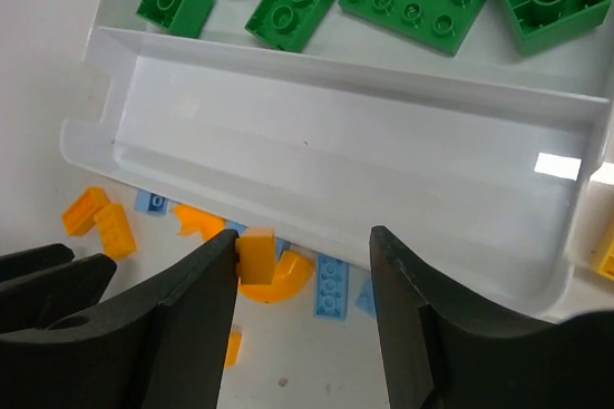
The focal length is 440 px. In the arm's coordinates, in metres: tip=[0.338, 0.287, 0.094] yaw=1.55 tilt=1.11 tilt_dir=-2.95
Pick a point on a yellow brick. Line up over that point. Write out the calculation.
Yellow brick: at (256, 243)
Where the gripper would land: (304, 237)
Gap right in the image ≈ -0.006 m
Gap up in the image ≈ -0.002 m
Image right, in the arm's axes = (cos(yaw), sin(yaw)) = (cos(1.55), sin(1.55)) = (0.021, 1.000)
Image up, in the arm's axes = (-sin(yaw), cos(yaw)) = (-1.000, 0.021)
Move = gap right × image right + gap up × image up = -0.006 × (0.021, 1.000) + (-0.002) × (-1.000, 0.021) = (0.002, -0.006) m
Target = tip + move = (0.338, 0.287) + (0.002, -0.006) = (0.340, 0.281) m
Distance to move = √(0.002² + (-0.006)²) = 0.006 m
Lined up already (within 0.02 m)? 0.006 < 0.02, so yes
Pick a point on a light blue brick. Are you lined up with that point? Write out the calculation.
Light blue brick: at (333, 271)
Where the gripper would land: (304, 237)
Gap right in the image ≈ -0.016 m (measured parallel to the ground, though from here the point appears right of the landing spot)
Gap up in the image ≈ -0.011 m
Image right, in the arm's axes = (cos(yaw), sin(yaw)) = (cos(1.55), sin(1.55)) = (0.021, 1.000)
Image up, in the arm's axes = (-sin(yaw), cos(yaw)) = (-1.000, 0.021)
Move = gap right × image right + gap up × image up = -0.016 × (0.021, 1.000) + (-0.011) × (-1.000, 0.021) = (0.011, -0.016) m
Target = tip + move = (0.338, 0.287) + (0.011, -0.016) = (0.349, 0.271) m
Distance to move = √(0.011² + (-0.016)²) = 0.019 m
Lined up (within 0.02 m)? 0.019 < 0.02, so yes
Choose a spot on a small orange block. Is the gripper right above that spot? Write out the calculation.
Small orange block: at (115, 233)
Where the gripper would land: (304, 237)
Gap right in the image ≈ -0.154 m
Gap up in the image ≈ 0.012 m
Image right, in the arm's axes = (cos(yaw), sin(yaw)) = (cos(1.55), sin(1.55)) = (0.021, 1.000)
Image up, in the arm's axes = (-sin(yaw), cos(yaw)) = (-1.000, 0.021)
Move = gap right × image right + gap up × image up = -0.154 × (0.021, 1.000) + 0.012 × (-1.000, 0.021) = (-0.015, -0.154) m
Target = tip + move = (0.338, 0.287) + (-0.015, -0.154) = (0.323, 0.133) m
Distance to move = √((-0.015)² + (-0.154)²) = 0.155 m
Lined up (within 0.02 m)? 0.155 ≥ 0.02, so no
